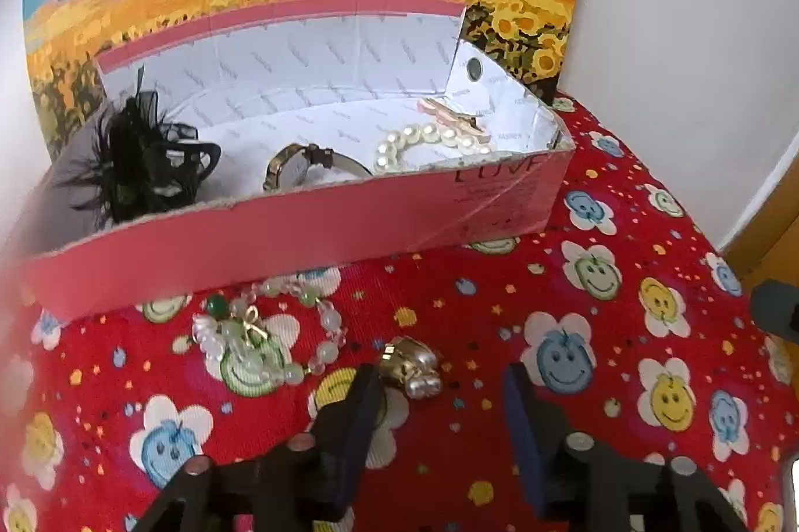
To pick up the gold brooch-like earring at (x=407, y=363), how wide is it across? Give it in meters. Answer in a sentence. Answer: The gold brooch-like earring at (x=407, y=363) is roughly 0.017 meters across.
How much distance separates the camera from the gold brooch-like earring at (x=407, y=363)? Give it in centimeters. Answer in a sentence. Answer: In camera coordinates, the gold brooch-like earring at (x=407, y=363) has a depth of 12.3 centimeters.
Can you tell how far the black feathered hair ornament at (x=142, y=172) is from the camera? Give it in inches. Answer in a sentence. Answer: The z-distance from the camera to the black feathered hair ornament at (x=142, y=172) is 4.4 inches.
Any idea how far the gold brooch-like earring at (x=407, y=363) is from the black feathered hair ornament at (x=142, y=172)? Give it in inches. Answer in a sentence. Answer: The 3D distance between the gold brooch-like earring at (x=407, y=363) and the black feathered hair ornament at (x=142, y=172) comes to 5.7 inches.
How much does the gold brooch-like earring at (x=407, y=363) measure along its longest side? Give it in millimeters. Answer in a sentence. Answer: At its longest, the gold brooch-like earring at (x=407, y=363) measures roughly 26 millimeters.
